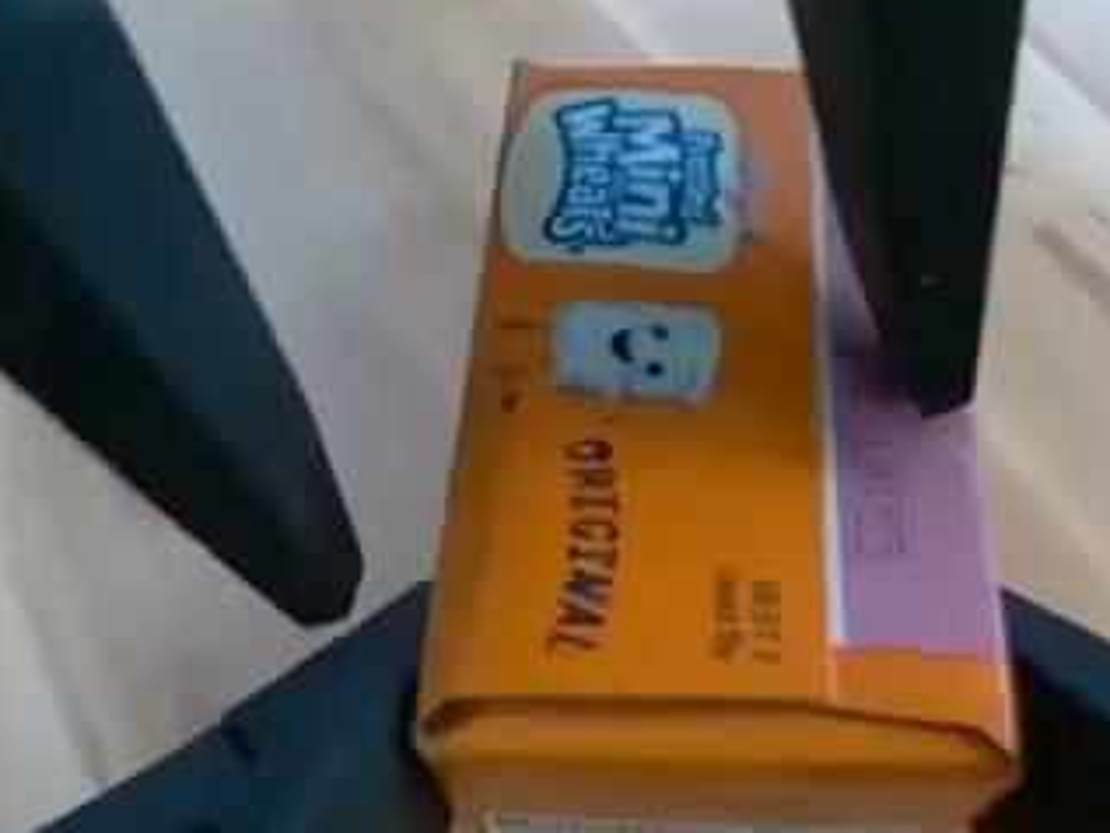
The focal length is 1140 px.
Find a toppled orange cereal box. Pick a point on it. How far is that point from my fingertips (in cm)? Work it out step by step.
Where the fingertips would meet: pixel (714, 622), depth ~ 10.9 cm
Toppled orange cereal box: pixel (712, 726), depth ~ 7.8 cm
Forward = object depth - fingertip depth = 7.8 - 10.9 = -3.1 cm
Right of the fingertips ~ -0.3 cm
Down from the fingertips ~ 0.2 cm
Straight-line distance = sqrt(forward**2 + right**2 + down**2) = sqrt((-3.1)**2 + (-0.3)**2 + 0.2**2) = 3.1 cm
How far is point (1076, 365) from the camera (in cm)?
24.0
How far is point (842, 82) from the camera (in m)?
0.082
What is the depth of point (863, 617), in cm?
8.1
